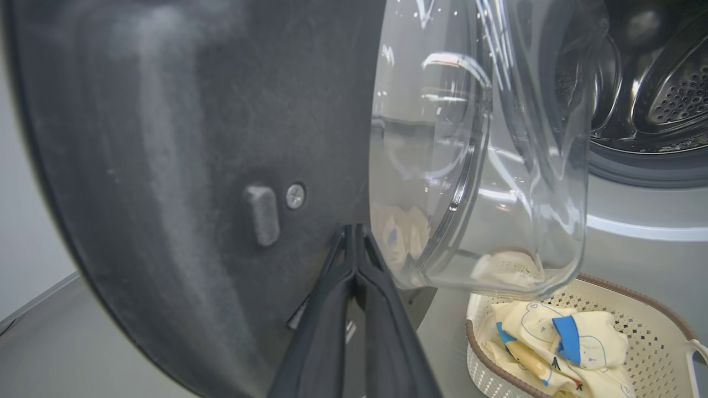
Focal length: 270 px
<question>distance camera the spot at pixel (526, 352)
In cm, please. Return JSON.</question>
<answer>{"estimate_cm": 41.7}</answer>
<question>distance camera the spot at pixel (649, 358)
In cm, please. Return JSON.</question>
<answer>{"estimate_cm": 37.6}</answer>
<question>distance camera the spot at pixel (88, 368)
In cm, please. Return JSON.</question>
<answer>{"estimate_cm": 39.5}</answer>
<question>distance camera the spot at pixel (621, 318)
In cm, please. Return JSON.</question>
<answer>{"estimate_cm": 41.4}</answer>
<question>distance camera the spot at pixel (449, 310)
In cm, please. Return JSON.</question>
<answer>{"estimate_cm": 56.9}</answer>
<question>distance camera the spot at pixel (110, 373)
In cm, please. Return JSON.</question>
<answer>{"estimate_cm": 39.7}</answer>
